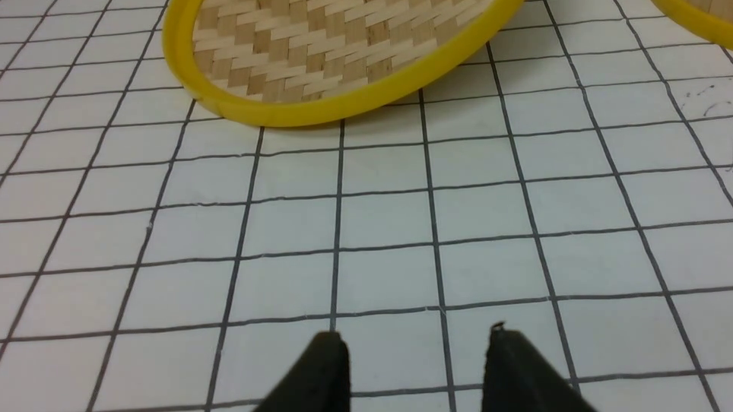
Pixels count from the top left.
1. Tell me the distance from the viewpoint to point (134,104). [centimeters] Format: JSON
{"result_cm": 44.7}
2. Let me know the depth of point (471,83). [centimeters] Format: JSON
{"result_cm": 42.6}
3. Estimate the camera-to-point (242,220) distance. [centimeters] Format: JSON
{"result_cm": 35.7}
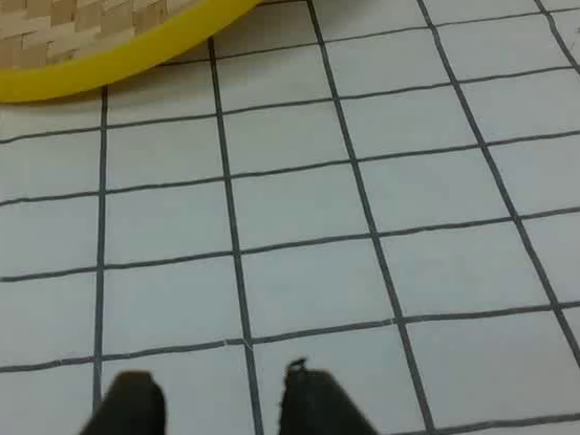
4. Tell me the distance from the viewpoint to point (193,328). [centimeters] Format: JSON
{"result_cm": 30.8}
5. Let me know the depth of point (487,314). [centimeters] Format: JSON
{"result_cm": 30.6}
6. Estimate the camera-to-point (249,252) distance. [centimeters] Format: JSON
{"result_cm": 33.1}
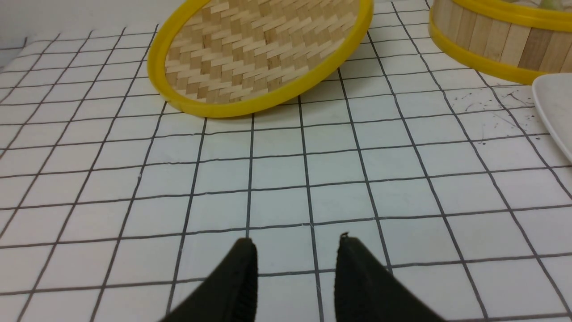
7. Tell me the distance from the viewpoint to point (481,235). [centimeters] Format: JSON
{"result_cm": 28.5}
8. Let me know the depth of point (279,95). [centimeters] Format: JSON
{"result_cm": 38.0}
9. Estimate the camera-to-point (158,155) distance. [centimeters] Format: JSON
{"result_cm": 37.3}
